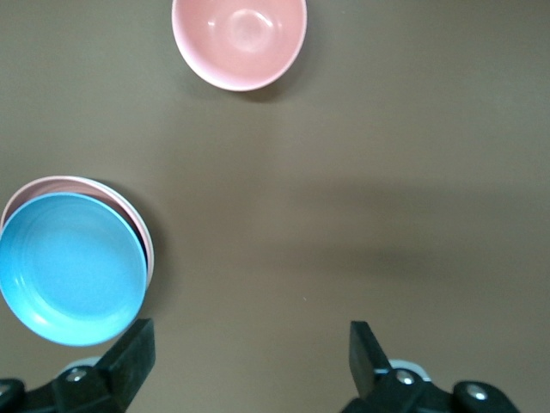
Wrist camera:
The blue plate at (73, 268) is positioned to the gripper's left.
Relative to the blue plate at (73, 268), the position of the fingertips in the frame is lower.
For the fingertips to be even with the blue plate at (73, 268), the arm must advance 271 mm.
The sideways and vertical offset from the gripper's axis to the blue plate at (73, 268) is 256 mm to the left and 51 mm down.
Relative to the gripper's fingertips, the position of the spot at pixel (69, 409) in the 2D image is lower.
